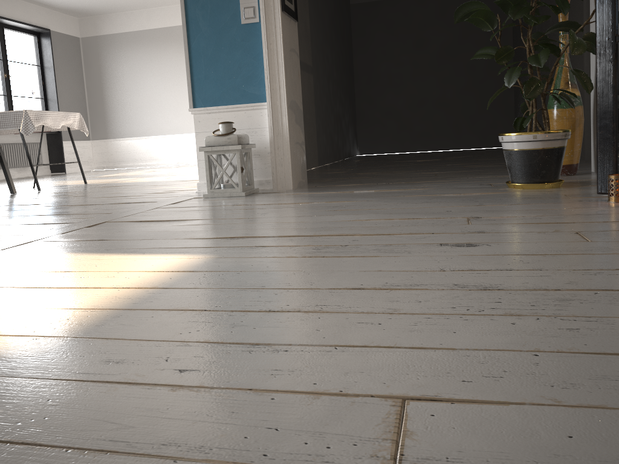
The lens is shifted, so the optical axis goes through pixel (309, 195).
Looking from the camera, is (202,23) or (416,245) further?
(202,23)

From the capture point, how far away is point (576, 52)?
95.8 inches

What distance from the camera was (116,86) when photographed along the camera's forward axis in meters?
10.5

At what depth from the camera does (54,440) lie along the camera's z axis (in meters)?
0.62

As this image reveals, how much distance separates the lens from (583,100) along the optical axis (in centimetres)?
463

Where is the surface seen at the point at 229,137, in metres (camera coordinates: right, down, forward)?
(-0.50, -0.37, 3.36)

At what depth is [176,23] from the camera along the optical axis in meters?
10.1

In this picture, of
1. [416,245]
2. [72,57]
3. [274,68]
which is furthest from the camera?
[72,57]

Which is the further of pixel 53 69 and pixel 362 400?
pixel 53 69

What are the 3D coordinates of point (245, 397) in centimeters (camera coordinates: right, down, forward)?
(-8, 26, 69)

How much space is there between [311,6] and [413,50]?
3311 mm

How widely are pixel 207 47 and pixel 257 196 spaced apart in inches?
44.7

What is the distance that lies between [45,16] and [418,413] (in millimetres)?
10823

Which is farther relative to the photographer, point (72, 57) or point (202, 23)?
point (72, 57)

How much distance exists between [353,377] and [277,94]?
2982 millimetres

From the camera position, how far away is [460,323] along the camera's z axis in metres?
0.91

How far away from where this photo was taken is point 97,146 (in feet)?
35.3

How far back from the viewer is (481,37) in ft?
29.0

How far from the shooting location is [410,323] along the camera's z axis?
0.92m

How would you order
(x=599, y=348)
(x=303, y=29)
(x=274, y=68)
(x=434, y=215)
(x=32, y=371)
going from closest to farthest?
(x=599, y=348) → (x=32, y=371) → (x=434, y=215) → (x=274, y=68) → (x=303, y=29)

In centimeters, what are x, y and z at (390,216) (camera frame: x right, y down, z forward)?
(32, 8, 212)

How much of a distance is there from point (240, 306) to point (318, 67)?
579 cm

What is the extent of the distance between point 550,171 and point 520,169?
145mm
